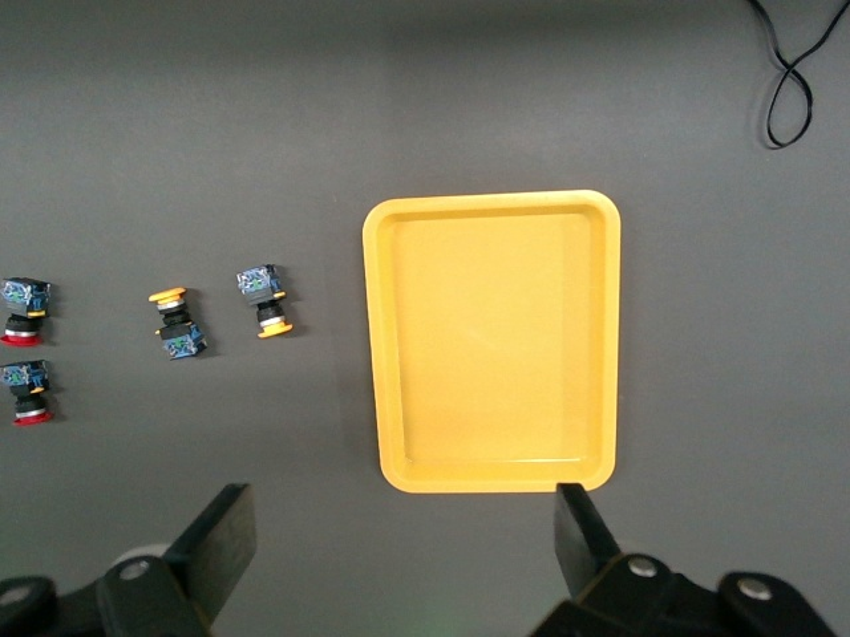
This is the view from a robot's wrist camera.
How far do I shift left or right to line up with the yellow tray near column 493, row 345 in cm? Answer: 8.7 cm to the right
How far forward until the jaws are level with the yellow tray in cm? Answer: about 41.7 cm
